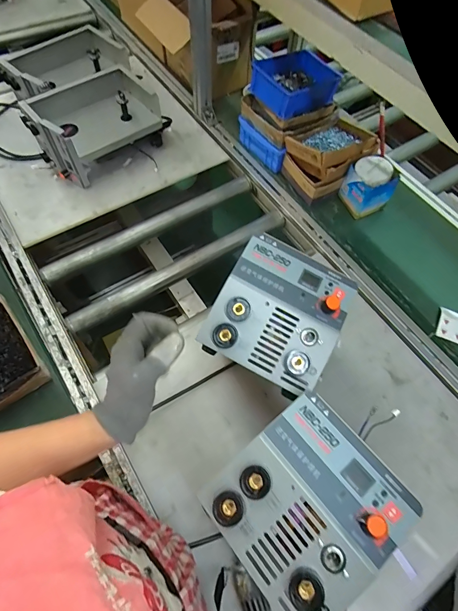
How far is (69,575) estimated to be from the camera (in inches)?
8.32

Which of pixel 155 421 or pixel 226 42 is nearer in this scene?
pixel 155 421

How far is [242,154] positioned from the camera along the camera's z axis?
38.72 inches

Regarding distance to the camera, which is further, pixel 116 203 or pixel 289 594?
pixel 116 203

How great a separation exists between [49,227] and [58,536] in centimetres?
75.7

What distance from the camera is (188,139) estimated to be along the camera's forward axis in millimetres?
1007

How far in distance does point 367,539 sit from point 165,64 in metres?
1.35

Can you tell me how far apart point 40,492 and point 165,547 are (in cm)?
23.9

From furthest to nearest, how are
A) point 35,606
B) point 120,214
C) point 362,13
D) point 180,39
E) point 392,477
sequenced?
point 180,39
point 120,214
point 362,13
point 392,477
point 35,606

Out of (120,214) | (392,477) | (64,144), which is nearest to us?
(392,477)

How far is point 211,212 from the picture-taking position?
1283 millimetres

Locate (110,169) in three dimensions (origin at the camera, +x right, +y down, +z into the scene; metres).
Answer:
(-0.322, -0.369, 0.924)

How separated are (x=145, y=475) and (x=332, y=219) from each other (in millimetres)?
714

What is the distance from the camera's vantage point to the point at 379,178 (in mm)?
782

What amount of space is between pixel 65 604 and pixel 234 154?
0.99 metres

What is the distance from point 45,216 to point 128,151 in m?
0.28

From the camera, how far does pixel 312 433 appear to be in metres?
0.36

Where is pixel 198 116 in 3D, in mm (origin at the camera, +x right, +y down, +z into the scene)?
(-92, -569, 1021)

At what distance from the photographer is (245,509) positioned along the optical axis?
1.099 ft

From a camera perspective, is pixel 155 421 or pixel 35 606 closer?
pixel 35 606

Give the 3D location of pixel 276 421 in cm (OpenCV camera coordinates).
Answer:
(5.2, 12.6, 36.9)

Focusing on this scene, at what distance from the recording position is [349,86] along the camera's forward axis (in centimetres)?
110.5

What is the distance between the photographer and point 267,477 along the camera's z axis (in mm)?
337
